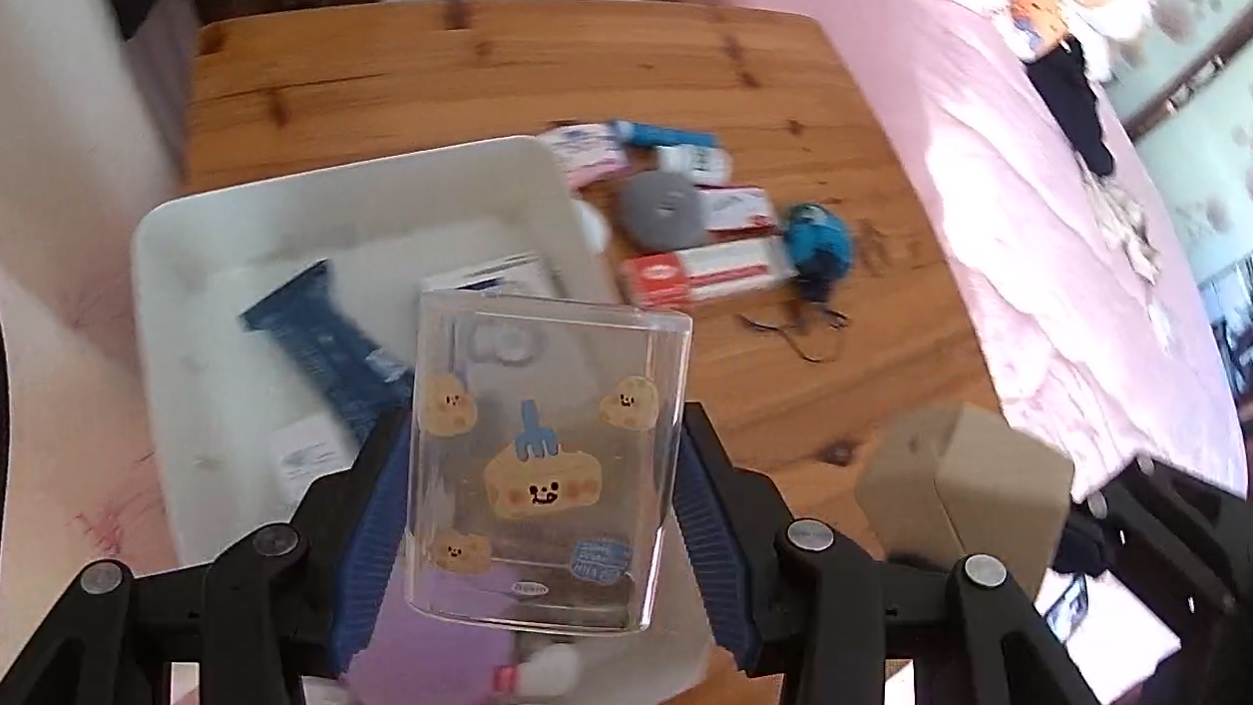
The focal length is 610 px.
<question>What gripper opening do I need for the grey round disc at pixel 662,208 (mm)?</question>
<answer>about 63 mm</answer>
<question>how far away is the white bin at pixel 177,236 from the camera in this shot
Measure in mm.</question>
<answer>about 302 mm</answer>
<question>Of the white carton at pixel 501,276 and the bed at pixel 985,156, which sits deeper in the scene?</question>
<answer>the bed</answer>
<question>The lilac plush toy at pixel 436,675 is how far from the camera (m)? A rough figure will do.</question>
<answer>about 0.24 m</answer>
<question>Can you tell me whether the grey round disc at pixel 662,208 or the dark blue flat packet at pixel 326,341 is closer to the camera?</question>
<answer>the dark blue flat packet</answer>
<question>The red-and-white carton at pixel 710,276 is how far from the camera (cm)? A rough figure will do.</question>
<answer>about 41 cm</answer>
